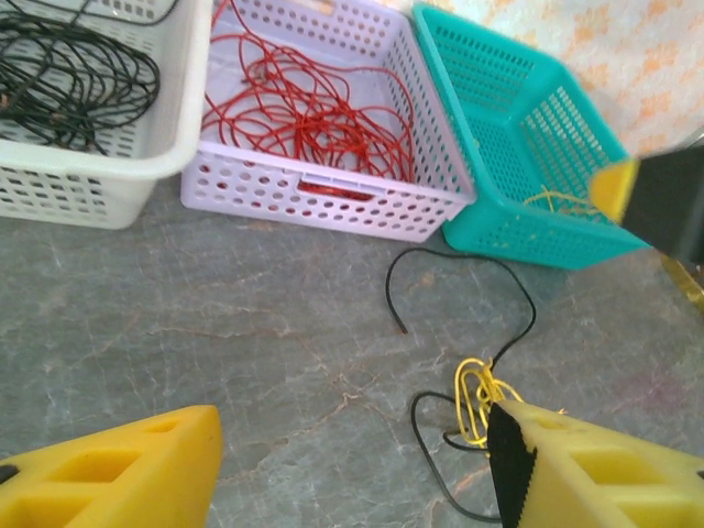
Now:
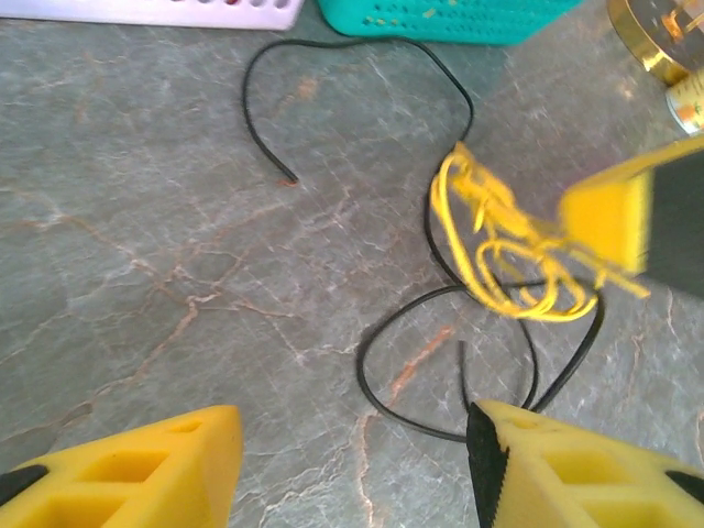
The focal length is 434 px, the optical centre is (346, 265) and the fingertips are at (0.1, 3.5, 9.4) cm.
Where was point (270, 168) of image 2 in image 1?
[399, 326]
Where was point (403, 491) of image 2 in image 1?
out of view
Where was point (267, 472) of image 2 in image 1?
[371, 514]
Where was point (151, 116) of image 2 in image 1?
[339, 283]
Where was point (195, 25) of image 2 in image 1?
[369, 235]
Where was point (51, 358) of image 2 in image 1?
[274, 407]
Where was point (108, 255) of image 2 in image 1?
[307, 358]
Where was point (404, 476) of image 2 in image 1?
out of view
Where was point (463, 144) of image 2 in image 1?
[526, 334]
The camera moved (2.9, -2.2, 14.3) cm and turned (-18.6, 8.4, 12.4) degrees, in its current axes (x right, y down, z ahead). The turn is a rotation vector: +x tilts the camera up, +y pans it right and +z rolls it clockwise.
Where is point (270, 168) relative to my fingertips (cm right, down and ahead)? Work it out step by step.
In image 1: (399, 326)
Lens distortion: small
With the camera's turn undone = (399, 326) rotated by (18.6, -8.4, -12.4) degrees = (332, 179)
Shift in x = 332 - 270 = 62 px
Pixels from centre = 332 - 346 = -14 px
Depth = (focal length · move right - pixels from centre · move ahead) / shift = (434 · 2.9 - (-14) · 14.3) / 62 = (1258.6 - (-200.2)) / 62 = 1458.8 / 62 = 23.5 cm
Right of the camera = (x - centre x) · depth / focal length = (270 - 346) · 23.5 / 434 = -4.1 cm
Down from the camera = (y - centre y) · depth / focal length = (168 - 265) · 23.5 / 434 = -5.3 cm
Offset = (right, down, depth) - fingertips = (-4.1, -5.3, 23.5) - (0.1, 3.5, 9.4) = (-4.2, -8.8, 14.1) cm
Would the fingertips close on that exact spot? no
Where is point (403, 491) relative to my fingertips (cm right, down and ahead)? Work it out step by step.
In image 1: out of view, so can't triangulate
Depth by eye ≈ 19.3 cm
Right of the camera = (x - centre x) · depth / focal length = (403 - 346) · 19.3 / 434 = 2.5 cm
Down from the camera = (y - centre y) · depth / focal length = (491 - 265) · 19.3 / 434 = 10.1 cm
Offset = (right, down, depth) - fingertips = (2.5, 10.1, 19.3) - (0.1, 3.5, 9.4) = (2.4, 6.6, 9.9) cm
Would the fingertips close on that exact spot? no
